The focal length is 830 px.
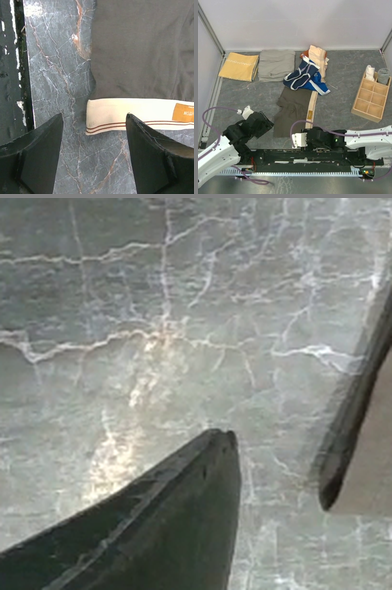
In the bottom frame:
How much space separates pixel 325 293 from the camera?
0.189 m

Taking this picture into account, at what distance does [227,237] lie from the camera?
0.178 m

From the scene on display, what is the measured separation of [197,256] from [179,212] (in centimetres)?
1.0

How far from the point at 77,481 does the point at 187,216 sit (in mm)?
62

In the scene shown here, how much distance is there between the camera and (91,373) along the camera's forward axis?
7.21 inches

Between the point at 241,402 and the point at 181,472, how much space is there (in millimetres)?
69

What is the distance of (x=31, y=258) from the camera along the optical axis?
17.1 centimetres

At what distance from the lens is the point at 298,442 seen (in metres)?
0.203

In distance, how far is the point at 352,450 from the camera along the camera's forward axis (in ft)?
0.683

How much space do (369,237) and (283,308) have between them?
2.6 cm

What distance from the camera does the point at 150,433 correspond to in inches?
7.57

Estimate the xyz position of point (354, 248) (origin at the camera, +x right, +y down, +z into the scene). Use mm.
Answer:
(36, -33, 186)

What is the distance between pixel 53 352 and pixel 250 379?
0.140ft

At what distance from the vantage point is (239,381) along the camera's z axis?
193mm

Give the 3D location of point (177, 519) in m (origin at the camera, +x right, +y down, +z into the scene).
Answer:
(-0.002, 0.017, 0.116)

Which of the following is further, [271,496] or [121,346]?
[271,496]

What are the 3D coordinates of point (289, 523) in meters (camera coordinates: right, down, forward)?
(0.024, 0.033, 0.212)

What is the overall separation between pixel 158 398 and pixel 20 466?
0.100ft

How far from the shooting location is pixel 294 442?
0.203m
